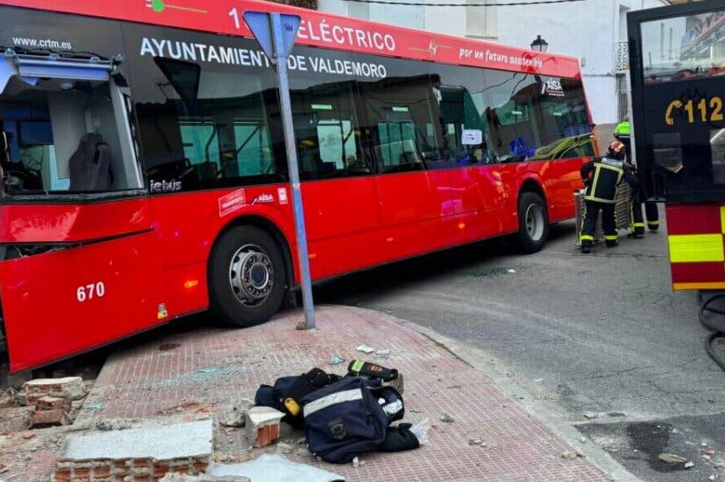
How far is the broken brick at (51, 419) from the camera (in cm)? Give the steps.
Endpoints: (28, 419), (68, 416)
Actual span ≈ 23.4 cm
Apparent span = sqrt((68 - 28)^2 + (419 - 416)^2) = 40 px
Focal length ≈ 710 px
Distance from the camera = focal length * actual span / apparent span = 710 * 23.4 / 40 = 415.4 cm
